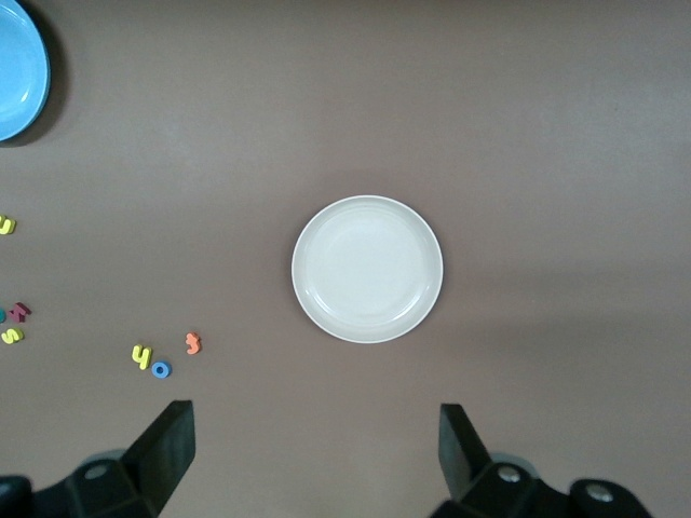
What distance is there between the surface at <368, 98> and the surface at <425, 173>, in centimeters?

12 centimeters

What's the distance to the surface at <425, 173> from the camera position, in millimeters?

549 millimeters

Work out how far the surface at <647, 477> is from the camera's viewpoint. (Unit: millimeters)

600 millimeters

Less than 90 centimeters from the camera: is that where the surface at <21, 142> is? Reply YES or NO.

YES

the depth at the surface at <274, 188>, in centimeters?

56 centimeters

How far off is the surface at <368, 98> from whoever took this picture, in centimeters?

54 centimeters

